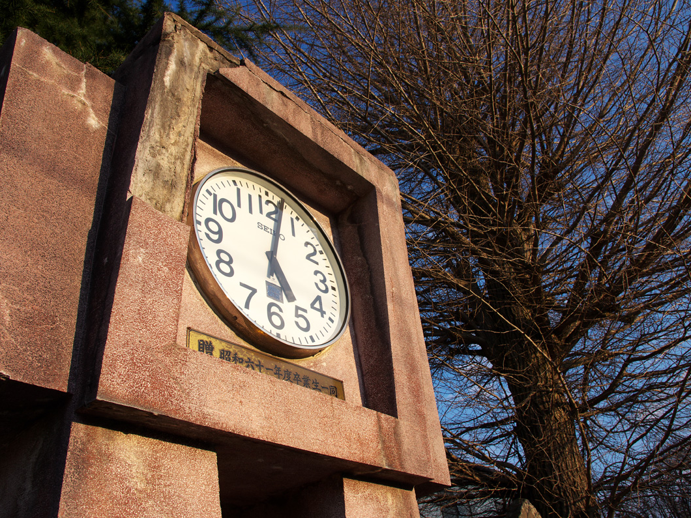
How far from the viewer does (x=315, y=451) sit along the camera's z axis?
2.22 meters

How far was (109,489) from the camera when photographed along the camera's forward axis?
1.71m

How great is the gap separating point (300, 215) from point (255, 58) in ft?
14.3

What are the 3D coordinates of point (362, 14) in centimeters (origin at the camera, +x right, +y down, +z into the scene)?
(18, -257, 636)

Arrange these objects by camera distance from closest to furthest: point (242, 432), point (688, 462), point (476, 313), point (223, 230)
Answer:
point (242, 432), point (223, 230), point (688, 462), point (476, 313)

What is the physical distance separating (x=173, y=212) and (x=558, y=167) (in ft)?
16.4

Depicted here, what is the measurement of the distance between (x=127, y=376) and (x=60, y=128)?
1.06 meters

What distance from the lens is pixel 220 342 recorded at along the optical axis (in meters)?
2.39

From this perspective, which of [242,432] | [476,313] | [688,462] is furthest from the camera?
[476,313]

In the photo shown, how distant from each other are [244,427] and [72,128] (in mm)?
1325

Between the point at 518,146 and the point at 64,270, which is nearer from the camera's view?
the point at 64,270

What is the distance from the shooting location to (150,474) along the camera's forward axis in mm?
1828

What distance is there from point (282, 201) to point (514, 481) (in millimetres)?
3467

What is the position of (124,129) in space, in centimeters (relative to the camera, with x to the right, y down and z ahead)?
(-90, -53, 244)

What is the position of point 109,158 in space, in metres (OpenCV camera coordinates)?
(-0.95, -0.40, 2.41)

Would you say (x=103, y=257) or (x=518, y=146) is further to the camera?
(x=518, y=146)

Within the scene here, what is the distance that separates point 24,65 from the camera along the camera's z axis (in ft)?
7.51

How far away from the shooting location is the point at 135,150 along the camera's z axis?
2.28 m

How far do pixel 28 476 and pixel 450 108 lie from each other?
5649mm

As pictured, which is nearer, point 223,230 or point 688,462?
point 223,230

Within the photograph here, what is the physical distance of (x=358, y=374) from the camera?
2.97m

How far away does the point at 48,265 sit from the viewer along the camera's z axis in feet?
6.52

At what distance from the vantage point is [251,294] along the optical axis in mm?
2639
